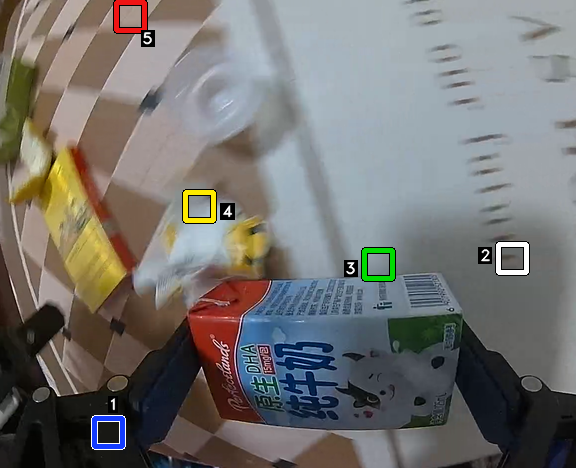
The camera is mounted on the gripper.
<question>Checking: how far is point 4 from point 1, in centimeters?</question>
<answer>11cm</answer>
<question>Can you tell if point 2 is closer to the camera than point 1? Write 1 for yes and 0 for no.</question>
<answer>0</answer>
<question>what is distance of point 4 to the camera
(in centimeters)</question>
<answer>15cm</answer>
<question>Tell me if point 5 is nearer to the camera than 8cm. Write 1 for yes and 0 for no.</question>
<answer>0</answer>
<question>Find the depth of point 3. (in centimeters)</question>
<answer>13cm</answer>
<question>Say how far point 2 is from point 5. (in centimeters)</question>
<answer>26cm</answer>
